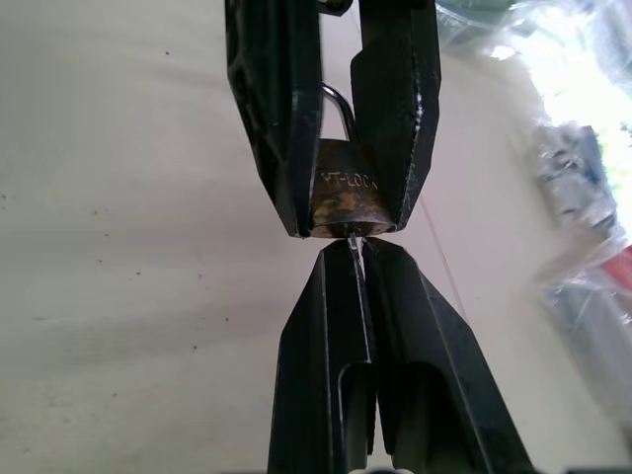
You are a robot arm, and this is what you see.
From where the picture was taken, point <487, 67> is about 17.7 in away.
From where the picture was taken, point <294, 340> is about 2.6 in away.
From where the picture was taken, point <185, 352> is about 5.6 in away.
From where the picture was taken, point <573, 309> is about 11.1 in away.
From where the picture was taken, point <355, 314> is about 2.6 in away.
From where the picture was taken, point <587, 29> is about 16.5 in away.
